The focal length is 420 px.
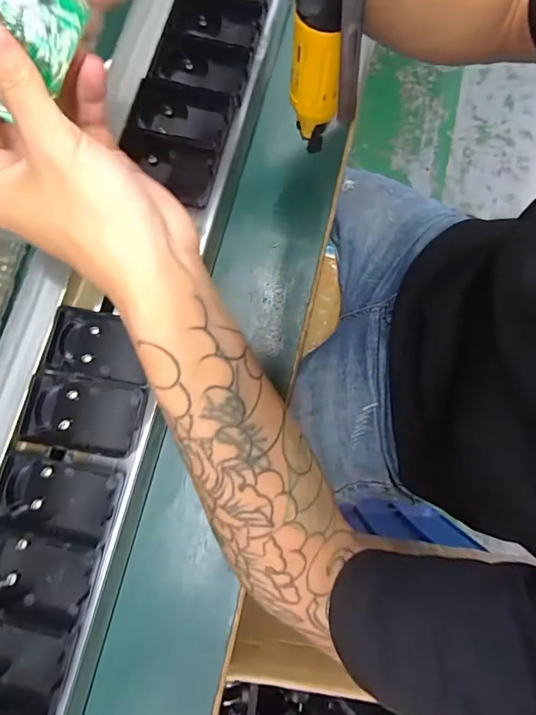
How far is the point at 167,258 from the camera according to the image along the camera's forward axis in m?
0.186

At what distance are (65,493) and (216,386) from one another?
145 millimetres

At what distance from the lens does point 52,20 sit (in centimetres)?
15.2

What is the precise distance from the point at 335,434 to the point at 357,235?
0.954 ft

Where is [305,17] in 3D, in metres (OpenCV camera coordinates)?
(0.019, -0.168, 0.183)

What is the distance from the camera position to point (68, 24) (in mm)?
155

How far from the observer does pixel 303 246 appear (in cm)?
35.3

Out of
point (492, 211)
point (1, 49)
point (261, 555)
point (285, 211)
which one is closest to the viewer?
point (1, 49)

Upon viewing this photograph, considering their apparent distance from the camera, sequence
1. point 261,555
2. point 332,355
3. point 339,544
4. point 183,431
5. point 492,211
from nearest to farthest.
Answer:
point 183,431 < point 261,555 < point 339,544 < point 332,355 < point 492,211

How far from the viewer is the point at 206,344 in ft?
0.683

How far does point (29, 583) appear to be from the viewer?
0.275 metres

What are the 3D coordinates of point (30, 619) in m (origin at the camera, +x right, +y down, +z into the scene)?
(-0.134, 0.143, 0.263)

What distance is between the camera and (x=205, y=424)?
0.219 meters

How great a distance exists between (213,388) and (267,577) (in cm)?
11.3

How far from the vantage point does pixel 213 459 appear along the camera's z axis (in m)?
0.228

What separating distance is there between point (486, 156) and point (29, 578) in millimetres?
1343

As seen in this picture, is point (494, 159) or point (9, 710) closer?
point (9, 710)

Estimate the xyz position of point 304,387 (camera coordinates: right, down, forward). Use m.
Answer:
(0.046, 0.030, 0.532)

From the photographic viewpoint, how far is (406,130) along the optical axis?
1.107m

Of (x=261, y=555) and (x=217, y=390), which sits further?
(x=261, y=555)

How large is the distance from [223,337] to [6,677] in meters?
0.226

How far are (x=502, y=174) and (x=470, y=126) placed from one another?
0.167 m
